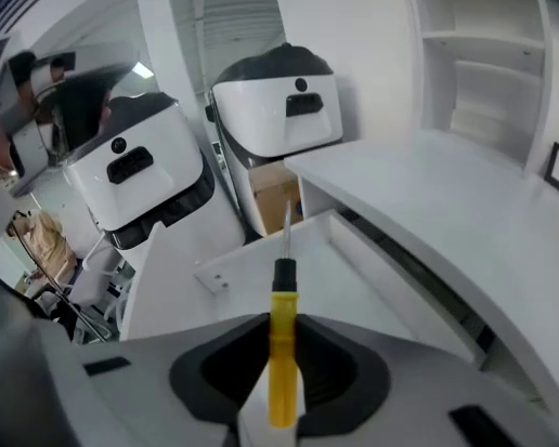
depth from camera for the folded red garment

There isn't a folded red garment in this view.

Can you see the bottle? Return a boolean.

False

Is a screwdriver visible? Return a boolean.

True

